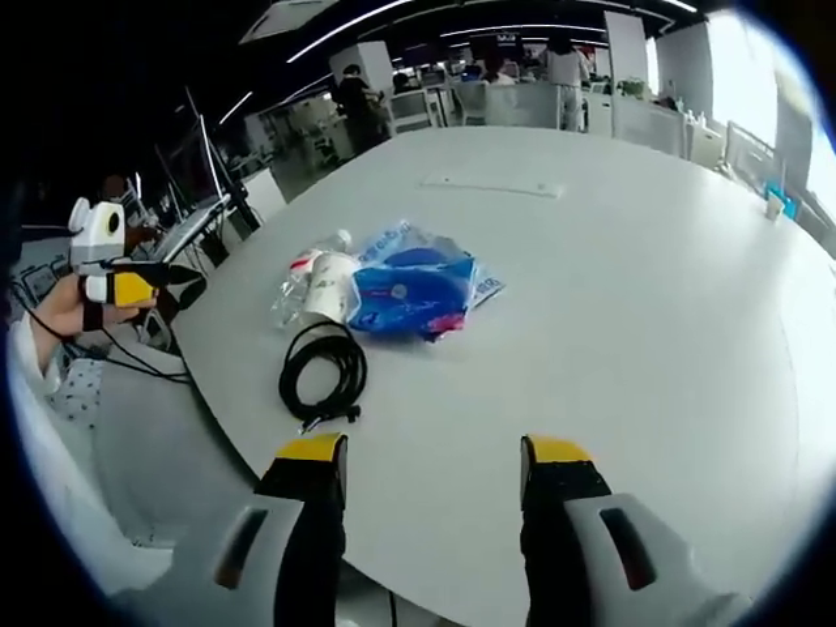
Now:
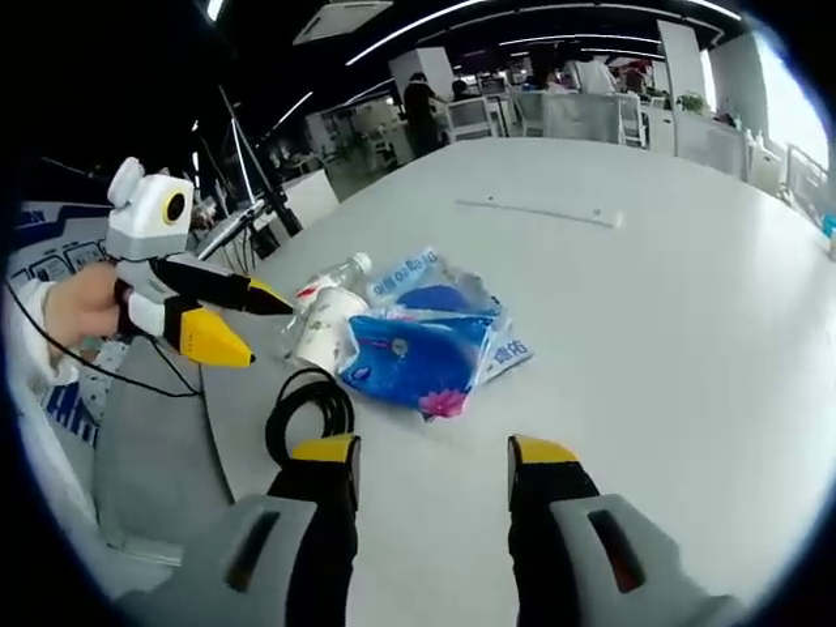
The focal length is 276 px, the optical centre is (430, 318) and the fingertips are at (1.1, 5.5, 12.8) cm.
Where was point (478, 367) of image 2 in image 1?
[470, 295]
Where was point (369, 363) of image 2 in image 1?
[372, 310]
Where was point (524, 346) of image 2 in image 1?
[497, 281]
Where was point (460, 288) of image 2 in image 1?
[435, 247]
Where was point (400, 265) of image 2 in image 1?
[380, 236]
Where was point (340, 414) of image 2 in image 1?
[352, 361]
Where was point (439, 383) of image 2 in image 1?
[439, 311]
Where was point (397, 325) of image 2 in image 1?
[397, 272]
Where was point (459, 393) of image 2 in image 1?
[458, 313]
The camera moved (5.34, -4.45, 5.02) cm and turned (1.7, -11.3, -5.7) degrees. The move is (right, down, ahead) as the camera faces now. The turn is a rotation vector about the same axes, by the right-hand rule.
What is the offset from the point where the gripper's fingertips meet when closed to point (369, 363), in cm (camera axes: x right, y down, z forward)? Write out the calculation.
Match in image 1: (372, 310)
Lens distortion: small
Without the rotation = (372, 310) rotated by (-1.7, 11.3, 5.7) degrees = (428, 315)
Parallax in x = 428 - 369 = 59 px
Pixels from centre = 428 - 430 = -2 px
Depth = (focal length * move right - pixels from centre * move ahead) / parallax = (276 * 5.34 - (-2) * 5.02) / 59 = (1473.84 - (-10.04)) / 59 = 1483.88 / 59 = 25.2 cm
Right of the camera: about -5.8 cm
Down from the camera: about 4.3 cm
Offset = (right, down, depth) - fingertips = (-5.8, 4.3, 25.2) - (1.1, 5.5, 12.8) = (-6.9, -1.2, 12.4) cm
Between the fingers? no
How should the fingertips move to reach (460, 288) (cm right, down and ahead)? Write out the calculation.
Match in image 1: (435, 247)
Lens distortion: small
Without the rotation = (435, 247) rotated by (-1.7, 11.3, 5.7) degrees = (497, 258)
Parallax in x = 497 - 460 = 37 px
Pixels from centre = 497 - 430 = 67 px
Depth = (focal length * move right - pixels from centre * move ahead) / parallax = (276 * 5.34 - 67 * 5.02) / 37 = (1473.84 - 336.34) / 37 = 1137.5 / 37 = 30.7 cm
Right of the camera = (x - centre x) * depth / focal length = (460 - 430) * 30.7 / 276 = 3.3 cm
Down from the camera = (y - centre y) * depth / focal length = (288 - 318) * 30.7 / 276 = -3.3 cm
Offset = (right, down, depth) - fingertips = (3.3, -3.3, 30.7) - (1.1, 5.5, 12.8) = (2.2, -8.8, 17.9) cm
Between the fingers? no
